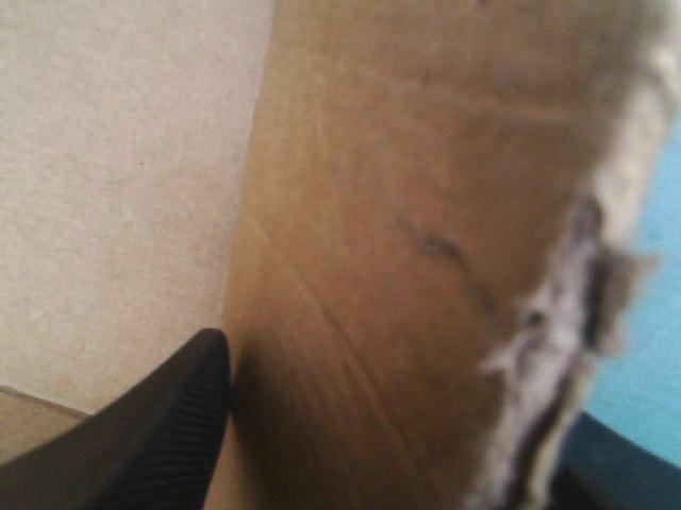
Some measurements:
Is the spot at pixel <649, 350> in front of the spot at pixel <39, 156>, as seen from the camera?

Yes.

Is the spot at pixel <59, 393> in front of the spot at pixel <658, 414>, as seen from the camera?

No.

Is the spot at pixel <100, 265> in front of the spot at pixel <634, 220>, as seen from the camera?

No.

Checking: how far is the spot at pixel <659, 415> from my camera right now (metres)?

0.136 m.

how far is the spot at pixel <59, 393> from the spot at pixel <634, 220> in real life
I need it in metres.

0.179 m.

